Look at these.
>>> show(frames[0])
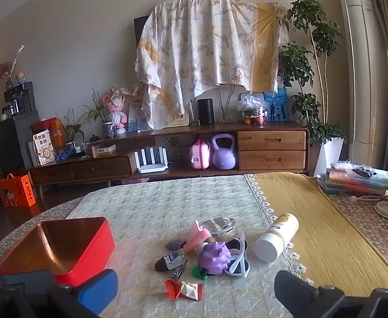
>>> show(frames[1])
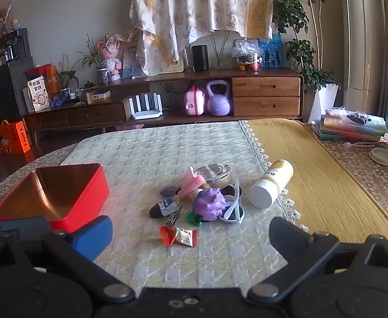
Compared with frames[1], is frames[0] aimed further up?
yes
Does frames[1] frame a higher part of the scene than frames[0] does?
no
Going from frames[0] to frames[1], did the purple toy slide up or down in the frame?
up
